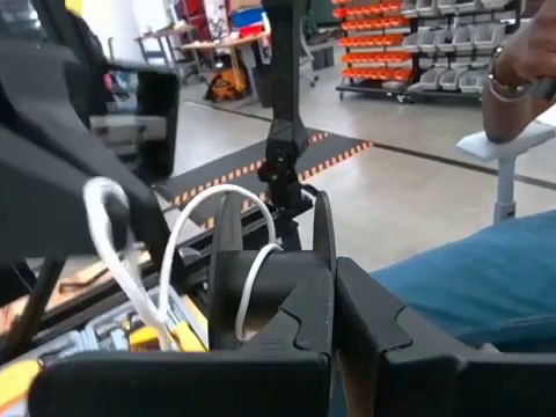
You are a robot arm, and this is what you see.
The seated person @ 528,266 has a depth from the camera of 60 cm.
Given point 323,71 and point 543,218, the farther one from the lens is point 323,71.
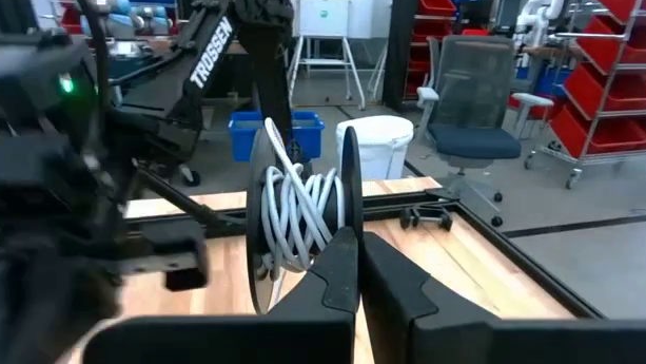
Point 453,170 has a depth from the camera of 255 cm.
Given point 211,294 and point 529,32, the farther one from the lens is point 529,32.
